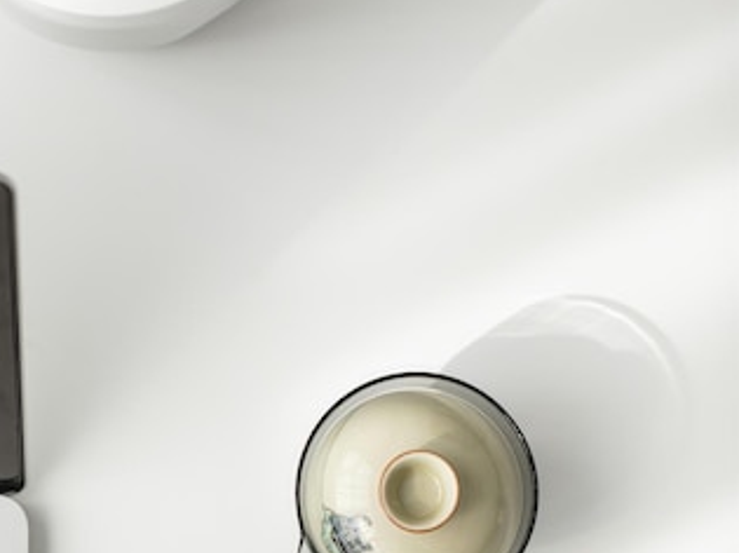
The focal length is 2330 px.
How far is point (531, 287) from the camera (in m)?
0.879
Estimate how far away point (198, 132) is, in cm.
87.6
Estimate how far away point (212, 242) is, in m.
0.877
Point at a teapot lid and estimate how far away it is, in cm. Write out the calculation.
Position in the image: (416, 493)
Edges: (301, 521), (533, 465)
Span in pixels = √((533 - 301)² + (521 - 465)²) = 239 px
Real span ≈ 8.4 cm
Distance = focal length × real span / span in pixels = 2330 × 8.4 / 239 = 81.9 cm
